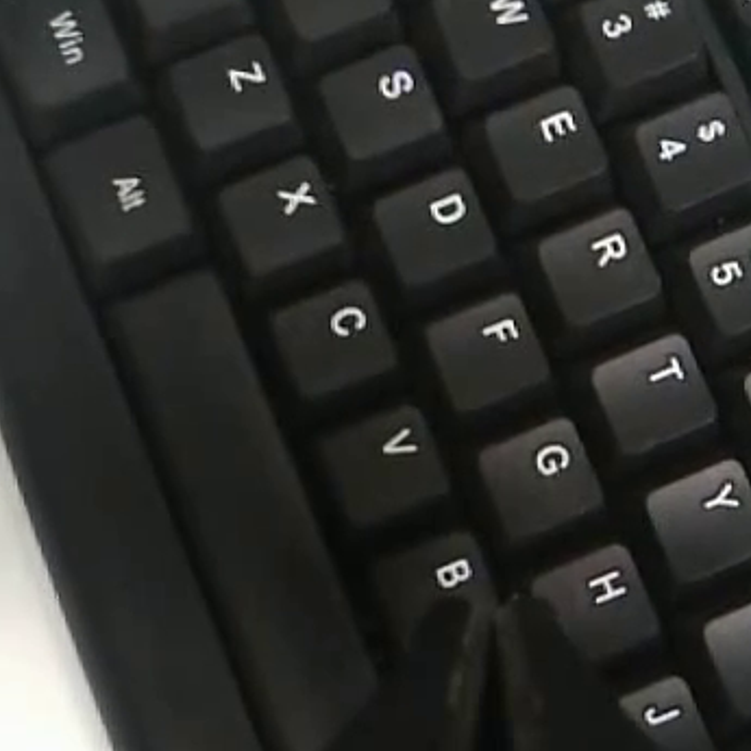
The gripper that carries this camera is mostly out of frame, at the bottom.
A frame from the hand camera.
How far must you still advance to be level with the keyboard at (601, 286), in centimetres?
about 4.5 centimeters
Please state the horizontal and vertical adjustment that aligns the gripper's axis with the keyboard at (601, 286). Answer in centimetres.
right: 1.6 centimeters / up: 4.1 centimeters
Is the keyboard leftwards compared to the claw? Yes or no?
no
